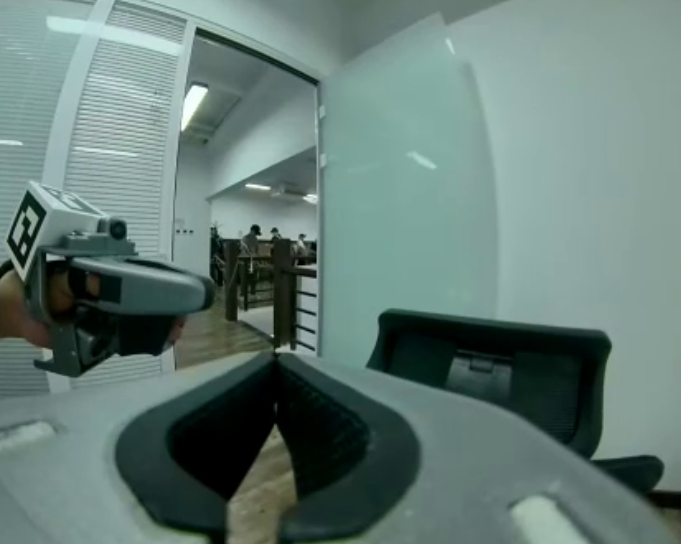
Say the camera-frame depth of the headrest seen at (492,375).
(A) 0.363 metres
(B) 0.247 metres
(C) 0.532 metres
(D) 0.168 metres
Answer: B
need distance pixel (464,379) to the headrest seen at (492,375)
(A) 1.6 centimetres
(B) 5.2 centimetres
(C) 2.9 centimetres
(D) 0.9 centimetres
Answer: C
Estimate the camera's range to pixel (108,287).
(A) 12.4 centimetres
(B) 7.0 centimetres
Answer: A
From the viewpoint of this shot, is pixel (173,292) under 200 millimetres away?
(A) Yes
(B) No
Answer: A
